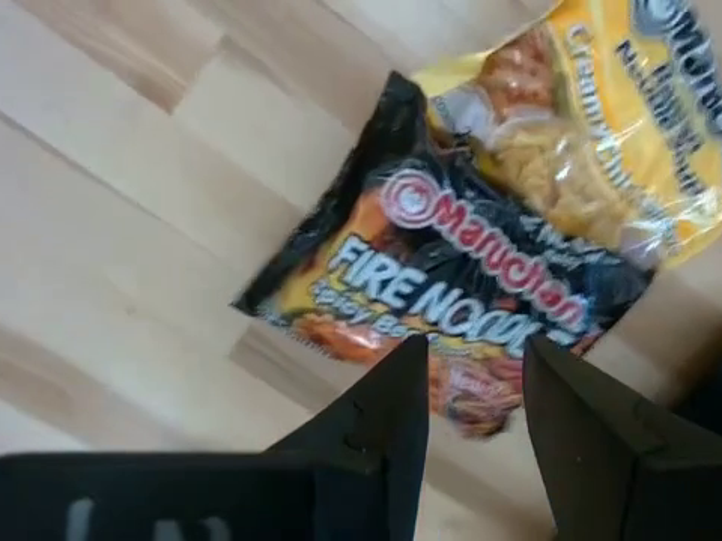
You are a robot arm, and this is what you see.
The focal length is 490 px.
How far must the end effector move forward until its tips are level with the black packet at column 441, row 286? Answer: about 8.2 centimetres
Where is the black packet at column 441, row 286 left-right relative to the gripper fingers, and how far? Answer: left by 0.7 centimetres
